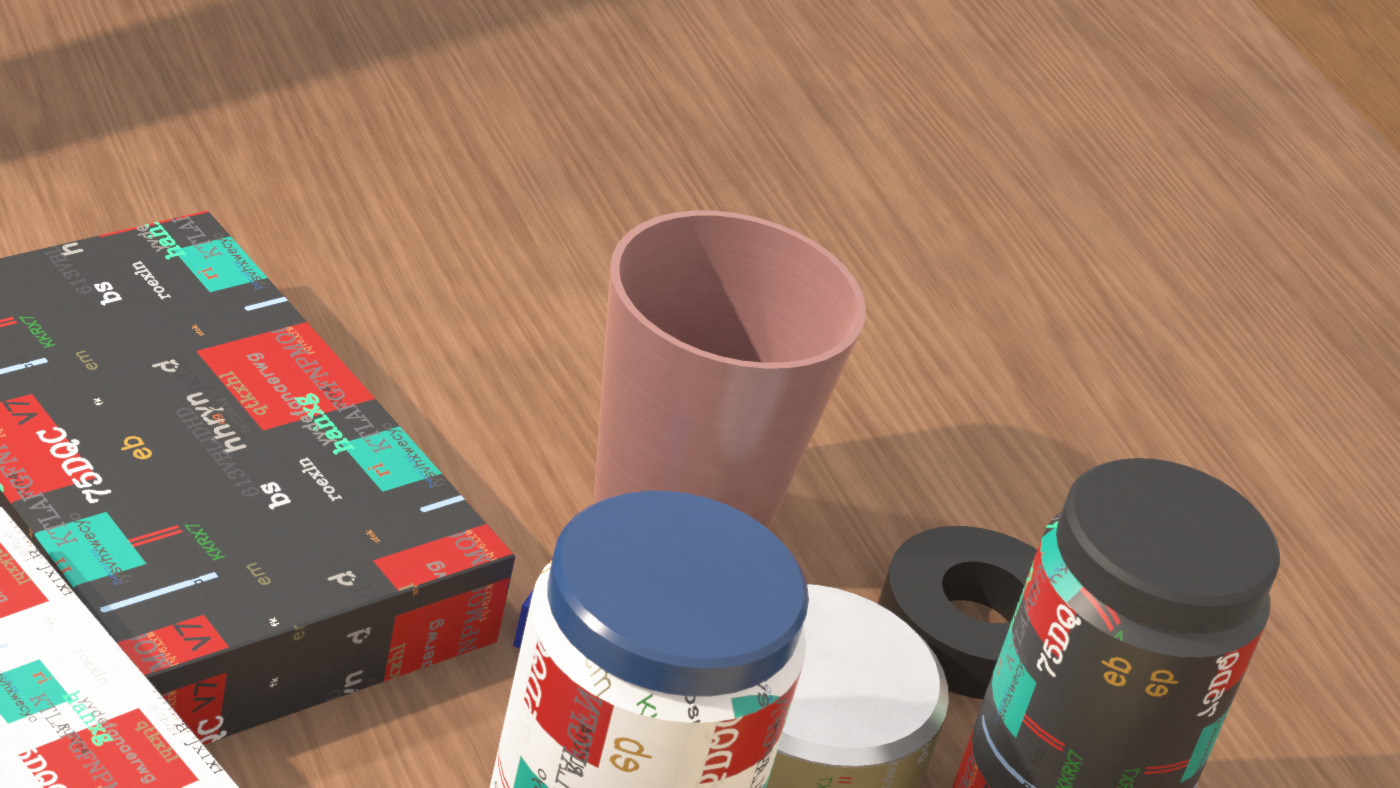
range to the jar @ (x=656, y=651): 803 mm.
the cup @ (x=707, y=398) to the jar @ (x=656, y=651) dist: 172 mm.
the cup @ (x=707, y=398) depth value: 959 mm.
pixel (x=862, y=8) camera distance: 1373 mm.
the box @ (x=226, y=481) z distance from camera: 956 mm.
pixel (x=862, y=368) depth estimate: 1146 mm.
